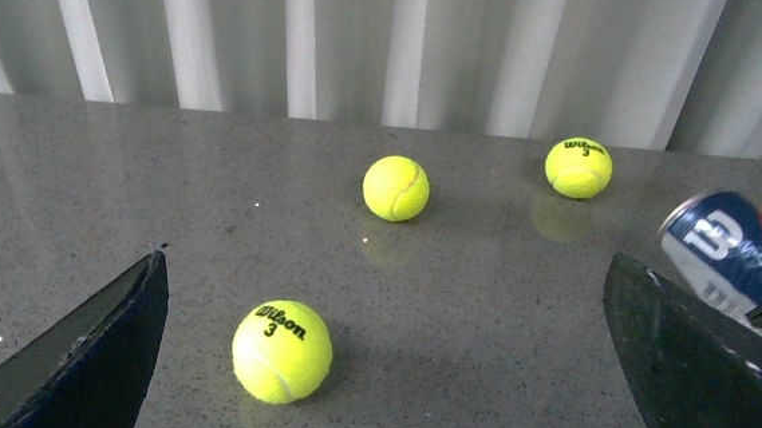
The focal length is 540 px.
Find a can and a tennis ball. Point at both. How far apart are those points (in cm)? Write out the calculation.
Can: at (710, 236), depth ≈ 32.9 cm
Tennis ball: at (281, 343), depth ≈ 34.9 cm
Difference across the image ≈ 27.8 cm
Depth difference = 34.9 − 32.9 = 2.0 cm
Straight-line distance = √(difference across the image² + depth difference²) = √(27.8² + 2.0²) = 27.9 cm
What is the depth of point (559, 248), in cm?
52.8
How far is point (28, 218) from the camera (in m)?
0.539
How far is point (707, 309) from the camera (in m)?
0.082
